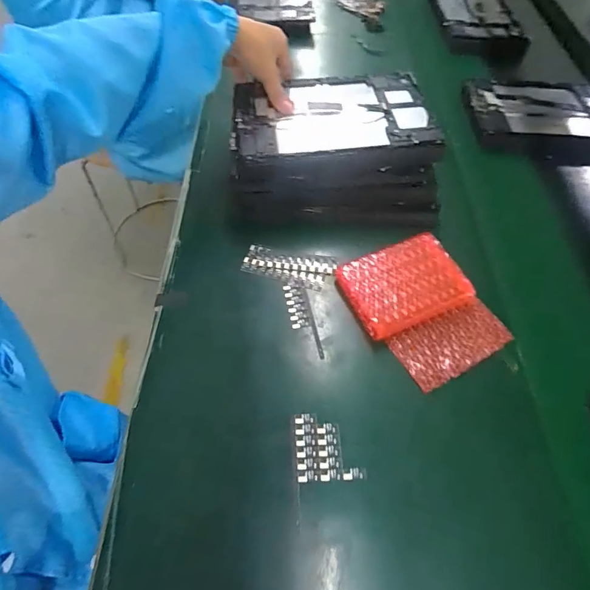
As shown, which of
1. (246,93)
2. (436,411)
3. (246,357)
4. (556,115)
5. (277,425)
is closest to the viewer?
(277,425)

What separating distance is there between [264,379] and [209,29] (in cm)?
35.1

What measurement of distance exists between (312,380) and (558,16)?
40.75 inches

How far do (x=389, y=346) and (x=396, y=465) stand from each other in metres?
0.134

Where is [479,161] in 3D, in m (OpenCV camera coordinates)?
(0.284, -0.204, 0.624)

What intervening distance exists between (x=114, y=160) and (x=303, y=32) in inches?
20.08

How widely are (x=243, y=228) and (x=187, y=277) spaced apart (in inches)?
3.75

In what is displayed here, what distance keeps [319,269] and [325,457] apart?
8.11 inches

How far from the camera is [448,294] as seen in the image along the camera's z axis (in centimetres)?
42.8

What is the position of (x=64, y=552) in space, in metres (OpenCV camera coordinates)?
(-0.201, 0.225, 0.354)

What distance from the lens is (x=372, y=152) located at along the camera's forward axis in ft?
1.513

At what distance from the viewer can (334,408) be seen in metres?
0.394

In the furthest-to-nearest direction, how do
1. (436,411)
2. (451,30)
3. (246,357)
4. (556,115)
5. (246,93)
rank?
(451,30) > (556,115) > (246,93) > (436,411) > (246,357)

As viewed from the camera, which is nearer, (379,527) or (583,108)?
(379,527)

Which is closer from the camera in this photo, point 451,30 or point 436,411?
point 436,411

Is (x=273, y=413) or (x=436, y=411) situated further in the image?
(x=436, y=411)

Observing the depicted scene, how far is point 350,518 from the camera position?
16.47 inches

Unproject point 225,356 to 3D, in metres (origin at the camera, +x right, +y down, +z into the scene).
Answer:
(-0.072, 0.064, 0.421)

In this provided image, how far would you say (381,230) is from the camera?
0.511m

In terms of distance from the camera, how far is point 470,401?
0.458 meters

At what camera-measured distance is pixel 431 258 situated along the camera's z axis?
1.485 ft

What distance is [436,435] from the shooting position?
1.489 feet

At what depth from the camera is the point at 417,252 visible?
0.458m
